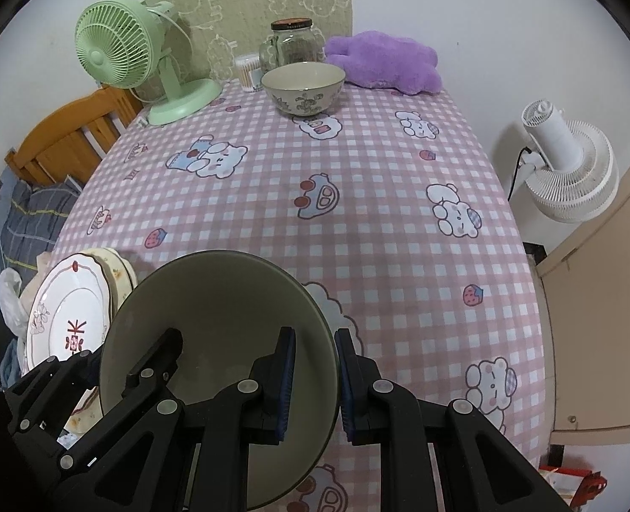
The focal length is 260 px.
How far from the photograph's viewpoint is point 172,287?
0.421 ft

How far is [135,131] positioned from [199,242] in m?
0.40

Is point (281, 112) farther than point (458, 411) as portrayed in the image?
Yes

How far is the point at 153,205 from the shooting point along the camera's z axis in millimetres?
297

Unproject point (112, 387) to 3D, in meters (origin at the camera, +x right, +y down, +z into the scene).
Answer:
(-0.108, 0.068, 0.094)

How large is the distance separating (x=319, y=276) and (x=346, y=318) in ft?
0.15

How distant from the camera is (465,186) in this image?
28.6 centimetres

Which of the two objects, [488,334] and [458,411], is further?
[488,334]

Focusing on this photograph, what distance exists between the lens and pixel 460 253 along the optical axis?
24.1 centimetres

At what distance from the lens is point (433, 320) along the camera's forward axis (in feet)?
0.69

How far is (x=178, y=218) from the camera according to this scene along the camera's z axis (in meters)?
0.28

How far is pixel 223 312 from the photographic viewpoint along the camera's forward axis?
0.461ft

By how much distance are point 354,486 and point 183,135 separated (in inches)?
20.51

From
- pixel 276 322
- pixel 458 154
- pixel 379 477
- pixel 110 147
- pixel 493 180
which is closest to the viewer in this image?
pixel 276 322

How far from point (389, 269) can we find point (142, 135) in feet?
1.69

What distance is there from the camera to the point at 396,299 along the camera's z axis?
22.2 centimetres

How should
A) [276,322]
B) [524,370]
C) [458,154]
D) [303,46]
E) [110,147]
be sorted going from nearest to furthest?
1. [276,322]
2. [524,370]
3. [458,154]
4. [303,46]
5. [110,147]

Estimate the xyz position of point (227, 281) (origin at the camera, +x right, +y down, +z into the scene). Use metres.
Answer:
(-0.045, 0.013, 0.130)

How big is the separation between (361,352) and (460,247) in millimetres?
152

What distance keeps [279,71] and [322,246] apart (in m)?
0.31

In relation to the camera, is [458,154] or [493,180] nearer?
[493,180]

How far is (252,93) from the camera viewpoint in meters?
0.43

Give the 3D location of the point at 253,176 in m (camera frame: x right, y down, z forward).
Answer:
(-0.075, -0.098, 0.304)
